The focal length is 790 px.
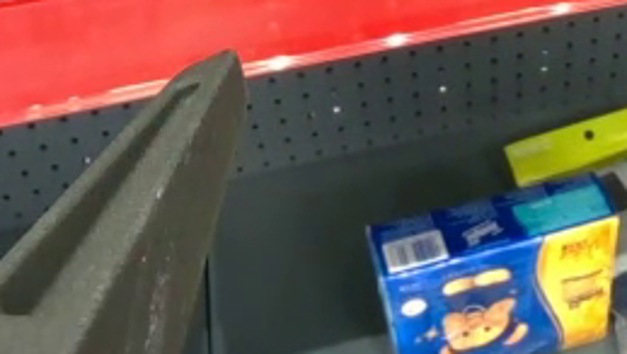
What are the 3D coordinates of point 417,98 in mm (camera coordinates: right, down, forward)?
(100, -74, 749)

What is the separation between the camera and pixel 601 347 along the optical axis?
579 mm

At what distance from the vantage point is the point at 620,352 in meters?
0.57

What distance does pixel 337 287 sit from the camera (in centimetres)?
68.3

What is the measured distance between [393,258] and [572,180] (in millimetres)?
137

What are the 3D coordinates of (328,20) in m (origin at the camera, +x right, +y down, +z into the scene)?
(0.006, -0.054, 0.276)

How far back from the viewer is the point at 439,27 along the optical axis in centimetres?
27.7

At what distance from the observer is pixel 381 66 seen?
71.8cm

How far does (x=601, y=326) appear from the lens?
573 millimetres

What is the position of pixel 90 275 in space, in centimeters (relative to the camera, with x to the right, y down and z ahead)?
(-2.3, 1.0, 9.3)

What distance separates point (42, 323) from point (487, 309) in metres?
0.47

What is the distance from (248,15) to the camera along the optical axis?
10.85 inches

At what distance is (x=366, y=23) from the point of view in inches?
10.86

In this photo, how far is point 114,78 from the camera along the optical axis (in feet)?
0.94
